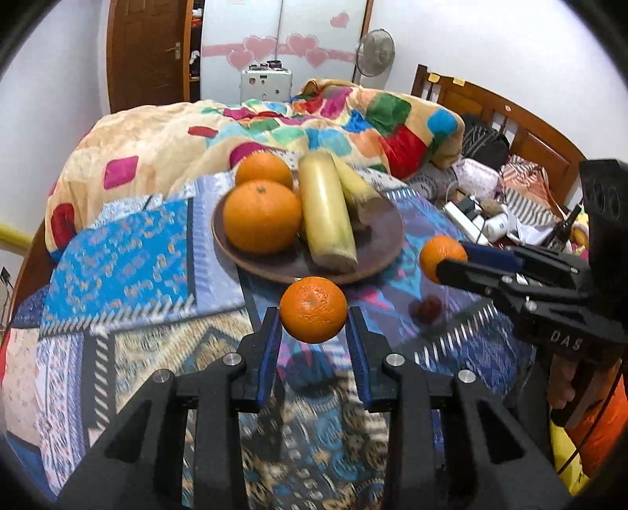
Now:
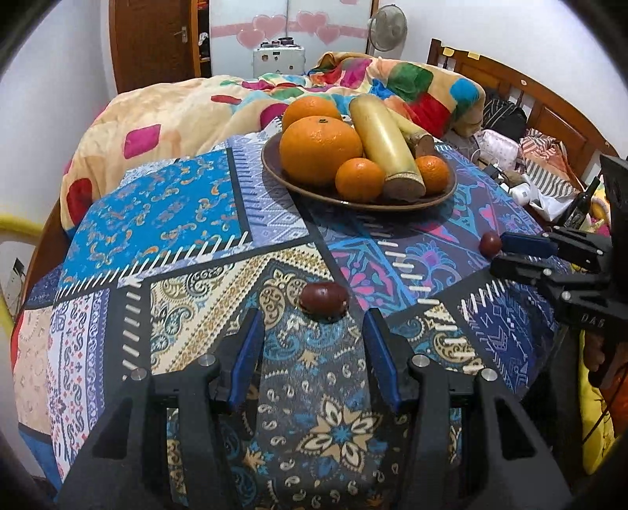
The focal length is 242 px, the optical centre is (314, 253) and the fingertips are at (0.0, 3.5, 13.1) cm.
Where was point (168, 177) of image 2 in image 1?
[134, 226]
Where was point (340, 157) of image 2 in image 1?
[275, 228]
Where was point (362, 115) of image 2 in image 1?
[305, 179]
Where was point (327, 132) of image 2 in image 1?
[262, 205]
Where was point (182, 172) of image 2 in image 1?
[146, 223]
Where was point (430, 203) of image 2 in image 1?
[366, 271]
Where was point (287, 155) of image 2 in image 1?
[227, 224]
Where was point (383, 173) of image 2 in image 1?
[314, 246]
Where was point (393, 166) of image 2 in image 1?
[324, 240]
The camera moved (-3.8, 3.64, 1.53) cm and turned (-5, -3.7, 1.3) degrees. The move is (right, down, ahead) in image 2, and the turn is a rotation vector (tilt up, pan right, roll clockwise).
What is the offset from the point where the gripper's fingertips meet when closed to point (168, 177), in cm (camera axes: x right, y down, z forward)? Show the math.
In image 1: (134, 226)
Lens distortion: too large to triangulate
Depth ≈ 21.8 cm
Right of the camera ≈ -15.8 cm
Down from the camera ≈ -8.2 cm
From the fingertips = (right, down, depth) − fingertips = (-15.8, -8.2, 21.8) − (0.0, 3.5, 13.1) = (-15.8, -11.7, 8.7) cm
Is that point where the fingertips would close? no
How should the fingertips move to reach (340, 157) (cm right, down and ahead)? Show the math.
In image 1: (275, 228)
Lens distortion: too large to triangulate
Depth ≈ 16.4 cm
Right of the camera ≈ 1.9 cm
Down from the camera ≈ -6.9 cm
From the fingertips = (right, down, depth) − fingertips = (1.9, -6.9, 16.4) − (0.0, 3.5, 13.1) = (1.9, -10.4, 3.3) cm
Is that point where the fingertips would close? no
